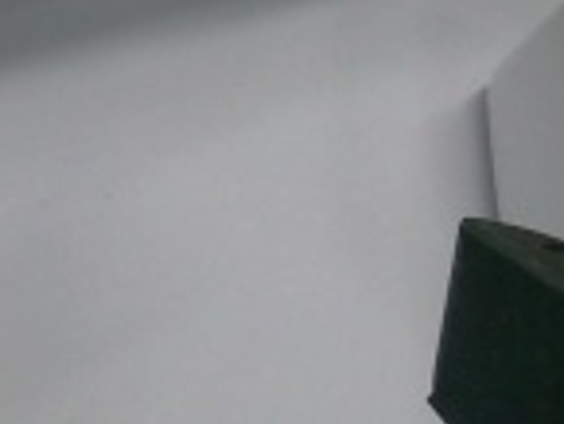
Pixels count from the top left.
- depth of the surface at (110, 375) (inches): 7.4
- viewer distance to the surface at (227, 36) (inches): 10.3
- the surface at (75, 153) camera depth (inches): 8.4
